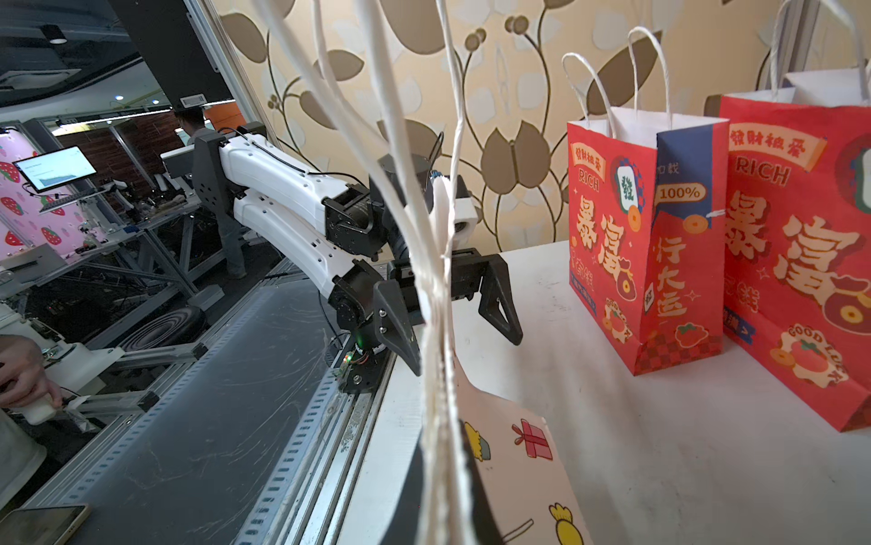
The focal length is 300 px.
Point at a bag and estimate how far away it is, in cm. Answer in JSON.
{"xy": [645, 160], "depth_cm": 27.6}
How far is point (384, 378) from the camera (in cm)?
50.3
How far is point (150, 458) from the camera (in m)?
0.505
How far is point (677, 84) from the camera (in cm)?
57.2
